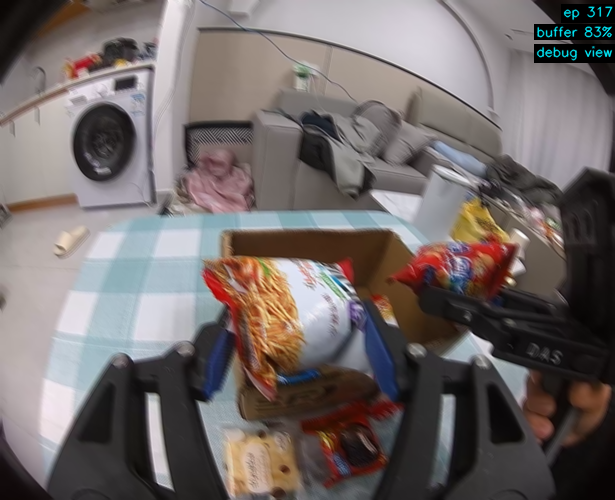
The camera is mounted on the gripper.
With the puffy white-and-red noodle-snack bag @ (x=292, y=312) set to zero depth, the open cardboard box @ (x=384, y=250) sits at 9.5 in.
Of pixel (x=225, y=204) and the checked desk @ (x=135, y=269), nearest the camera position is the checked desk @ (x=135, y=269).
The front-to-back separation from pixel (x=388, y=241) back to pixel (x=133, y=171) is 37.6 in.
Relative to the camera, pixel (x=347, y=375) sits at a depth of 5.9 in.
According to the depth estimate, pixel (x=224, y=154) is 83.2 in from the camera.
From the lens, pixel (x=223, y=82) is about 74.4 in away.
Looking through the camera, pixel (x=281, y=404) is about 6.4 in away.
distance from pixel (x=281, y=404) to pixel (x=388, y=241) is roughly 10.4 in
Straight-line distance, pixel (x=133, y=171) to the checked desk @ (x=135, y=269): 54.8 in.
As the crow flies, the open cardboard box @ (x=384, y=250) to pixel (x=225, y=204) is 51.9 in.
